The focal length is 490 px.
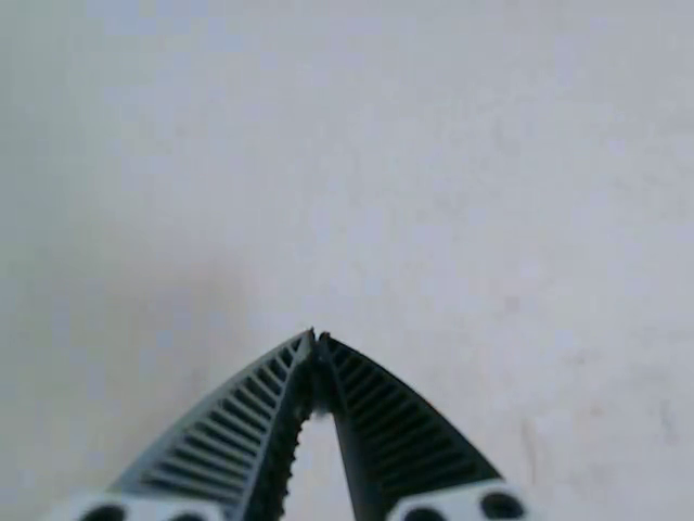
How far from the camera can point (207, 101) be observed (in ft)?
0.63

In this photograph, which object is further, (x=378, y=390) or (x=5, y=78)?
(x=5, y=78)

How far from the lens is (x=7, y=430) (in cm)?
16.0

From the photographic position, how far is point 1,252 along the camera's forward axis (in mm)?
173

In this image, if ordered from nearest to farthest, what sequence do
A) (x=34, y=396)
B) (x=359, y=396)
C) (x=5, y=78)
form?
(x=359, y=396)
(x=34, y=396)
(x=5, y=78)

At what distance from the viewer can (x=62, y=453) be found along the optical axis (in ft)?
0.52

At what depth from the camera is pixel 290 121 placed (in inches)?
7.57

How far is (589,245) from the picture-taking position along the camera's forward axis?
186 mm

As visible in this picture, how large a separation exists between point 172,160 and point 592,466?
0.18m

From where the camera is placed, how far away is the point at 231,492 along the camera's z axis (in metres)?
0.08

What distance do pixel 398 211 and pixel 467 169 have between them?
3.3 centimetres

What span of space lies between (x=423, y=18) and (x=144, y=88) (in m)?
0.12

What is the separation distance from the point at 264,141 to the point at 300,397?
4.45 inches

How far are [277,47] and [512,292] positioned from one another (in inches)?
5.29

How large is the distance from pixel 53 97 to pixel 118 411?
0.12m

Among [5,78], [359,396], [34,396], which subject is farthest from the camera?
[5,78]

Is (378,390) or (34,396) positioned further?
(34,396)

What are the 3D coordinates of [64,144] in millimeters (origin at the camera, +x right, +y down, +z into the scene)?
(-107, -44, 186)

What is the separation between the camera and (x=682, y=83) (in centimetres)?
20.7

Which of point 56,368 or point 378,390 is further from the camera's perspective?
point 56,368

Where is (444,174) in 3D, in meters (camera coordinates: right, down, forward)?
(0.038, -0.034, 0.190)

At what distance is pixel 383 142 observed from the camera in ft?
0.63

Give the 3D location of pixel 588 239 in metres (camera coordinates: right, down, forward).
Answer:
(0.092, -0.008, 0.187)
